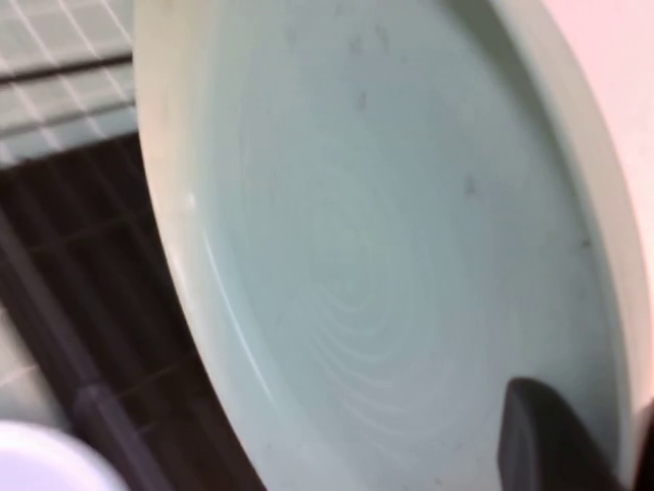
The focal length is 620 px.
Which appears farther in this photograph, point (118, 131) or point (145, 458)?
point (118, 131)

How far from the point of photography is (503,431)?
4.57 inches

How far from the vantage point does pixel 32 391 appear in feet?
1.516

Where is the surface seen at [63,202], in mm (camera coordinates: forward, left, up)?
(516, 211, 42)

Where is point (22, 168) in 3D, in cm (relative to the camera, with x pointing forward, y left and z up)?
(51.5, 24.4, 7.0)

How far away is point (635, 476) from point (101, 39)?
0.636 metres

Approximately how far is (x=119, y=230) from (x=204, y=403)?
163 mm

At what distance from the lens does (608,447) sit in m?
0.104

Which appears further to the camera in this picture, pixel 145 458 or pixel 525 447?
pixel 145 458

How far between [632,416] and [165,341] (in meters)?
0.444

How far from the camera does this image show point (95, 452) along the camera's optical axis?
1.476ft

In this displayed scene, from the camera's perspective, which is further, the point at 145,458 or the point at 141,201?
the point at 141,201

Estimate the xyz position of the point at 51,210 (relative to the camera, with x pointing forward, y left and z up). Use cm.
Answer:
(50.9, 21.9, 3.5)

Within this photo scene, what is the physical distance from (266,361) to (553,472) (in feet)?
0.568

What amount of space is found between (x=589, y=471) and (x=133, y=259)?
0.476 meters

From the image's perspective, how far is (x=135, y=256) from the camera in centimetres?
51.9

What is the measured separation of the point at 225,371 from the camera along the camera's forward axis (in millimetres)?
245

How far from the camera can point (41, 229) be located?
499mm

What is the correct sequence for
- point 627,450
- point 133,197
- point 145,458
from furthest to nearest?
point 133,197 → point 145,458 → point 627,450

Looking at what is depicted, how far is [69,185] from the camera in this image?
525 mm

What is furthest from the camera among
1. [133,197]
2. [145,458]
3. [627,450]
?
[133,197]

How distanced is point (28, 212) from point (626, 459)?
0.499 m

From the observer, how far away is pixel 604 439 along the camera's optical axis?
0.348ft
